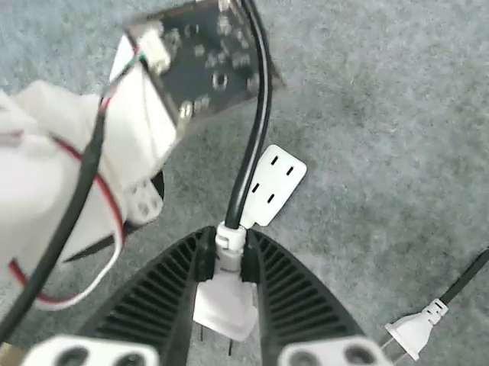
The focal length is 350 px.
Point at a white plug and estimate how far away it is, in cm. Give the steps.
Pixel: (411, 331)
Endpoints: (399, 344), (442, 303)
Size in the image = sqrt((442 - 399)^2 + (344 - 303)^2) = 59 px
True size: about 3.9 cm
Depth = focal length * true size / size in the image = 350 * 3.9 / 59 = 23.1 cm
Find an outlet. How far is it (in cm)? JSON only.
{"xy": [280, 171], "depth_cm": 24.9}
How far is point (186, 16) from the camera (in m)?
0.12
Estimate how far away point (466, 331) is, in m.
0.23
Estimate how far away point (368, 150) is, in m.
0.25
